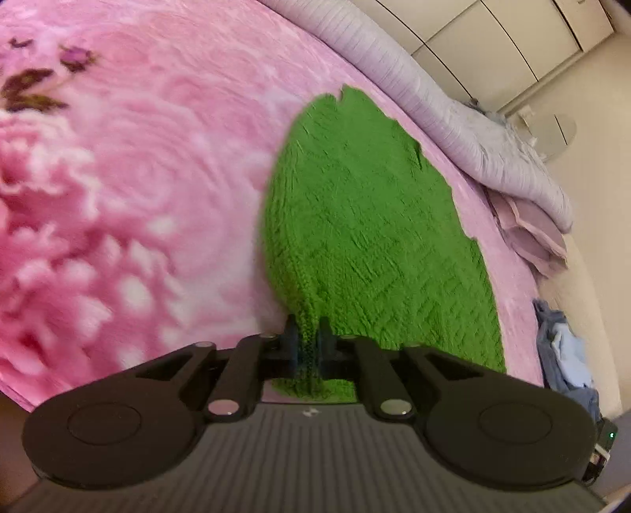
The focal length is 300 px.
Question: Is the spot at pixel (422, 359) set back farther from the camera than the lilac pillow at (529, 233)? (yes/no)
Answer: no

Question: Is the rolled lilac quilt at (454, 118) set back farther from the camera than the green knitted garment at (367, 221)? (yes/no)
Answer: yes

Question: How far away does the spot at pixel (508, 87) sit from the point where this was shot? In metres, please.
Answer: 1.59 m

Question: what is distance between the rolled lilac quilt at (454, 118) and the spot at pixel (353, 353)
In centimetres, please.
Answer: 86 cm

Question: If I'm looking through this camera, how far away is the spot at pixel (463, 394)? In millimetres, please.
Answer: 60 mm

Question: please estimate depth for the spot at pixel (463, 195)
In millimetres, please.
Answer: 693 mm

